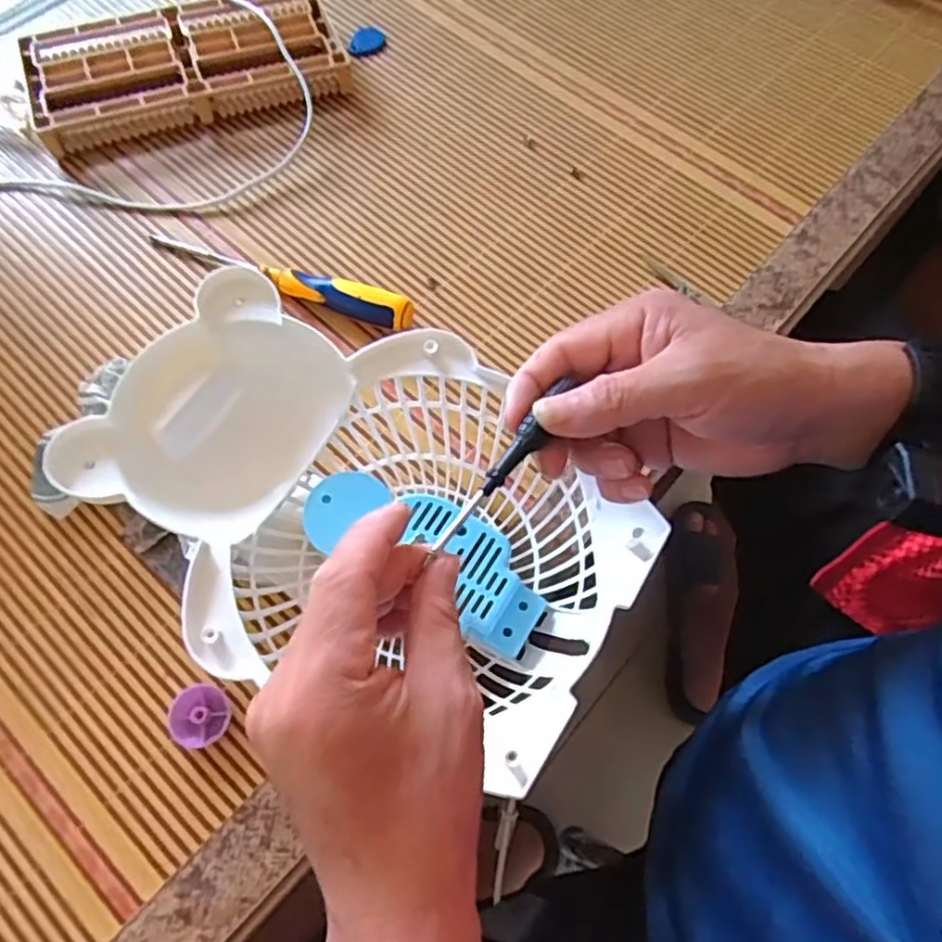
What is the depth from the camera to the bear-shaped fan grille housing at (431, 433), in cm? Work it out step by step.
Edges: (51, 432), (574, 710)
Physical size across the view ≈ 35.8 cm
Size in pixels = √((574 − 51)² + (710 − 432)²) = 592 px
Focal length ≈ 700 px
Depth = focal length × physical size ÷ size in pixels = 700 × 35.8 ÷ 592 = 42.3 cm
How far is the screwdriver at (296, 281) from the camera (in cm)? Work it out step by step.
Edges: (149, 240), (414, 315)
Physical size across the view ≈ 21.3 cm
Size in pixels = √((414 − 149)² + (315 − 240)²) = 275 px
Depth = focal length × physical size ÷ size in pixels = 700 × 21.3 ÷ 275 = 54.2 cm
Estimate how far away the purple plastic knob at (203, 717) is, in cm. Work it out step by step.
Edges: (199, 683), (199, 749)
Physical size across the view ≈ 4.0 cm
Size in pixels = 749 − 683 = 66 px
Depth = focal length × physical size ÷ size in pixels = 700 × 4.0 ÷ 66 = 42.4 cm
